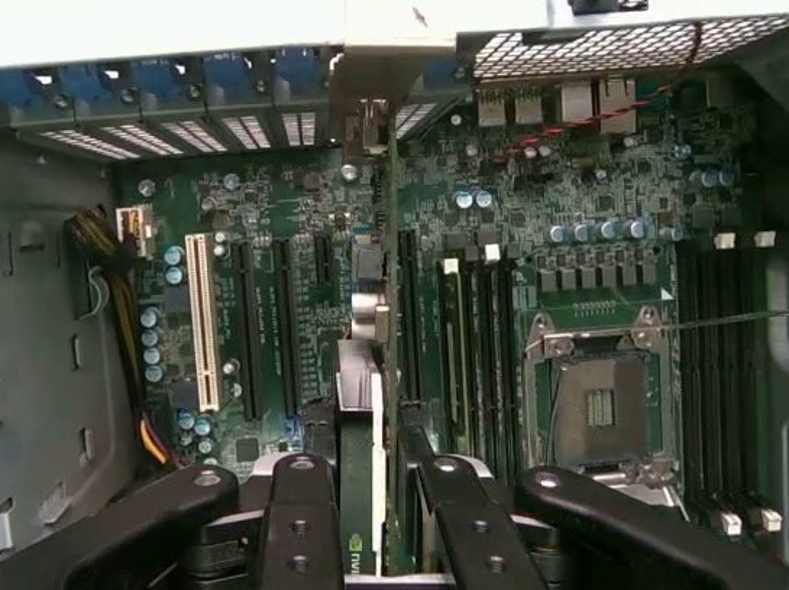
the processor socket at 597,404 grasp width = 7.7 cm
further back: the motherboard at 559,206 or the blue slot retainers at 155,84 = The motherboard
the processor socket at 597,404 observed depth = 29.1 cm
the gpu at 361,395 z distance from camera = 14.1 cm
